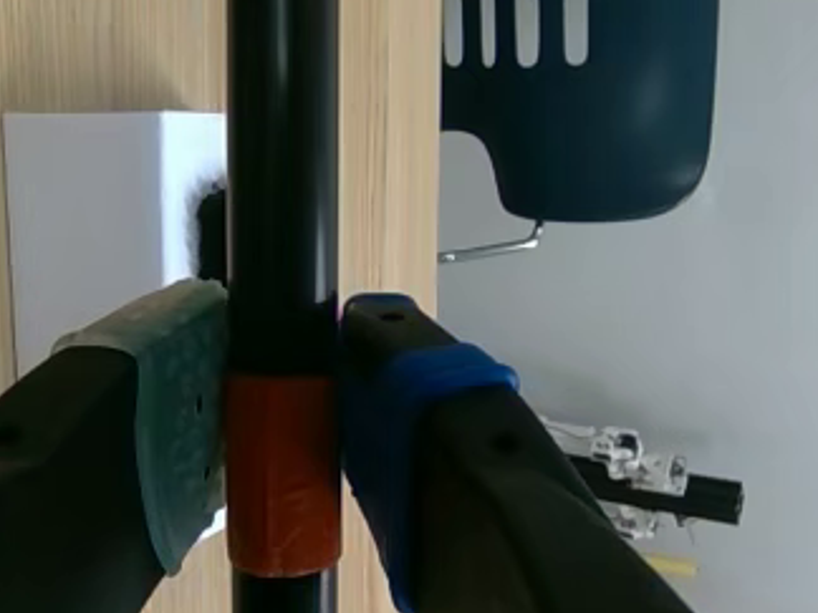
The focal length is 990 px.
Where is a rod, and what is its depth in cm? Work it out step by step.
Pixel: (284, 79)
Edge pixels: (228, 305), (336, 305)
Size in pixels = 336 − 228 = 108 px
Physical size ≈ 1.3 cm
Distance from the camera = focal length × physical size / size in pixels = 990 × 1.3 / 108 = 11.9 cm
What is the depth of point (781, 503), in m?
2.015
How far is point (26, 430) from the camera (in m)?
0.087
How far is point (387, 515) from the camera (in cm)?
10.4
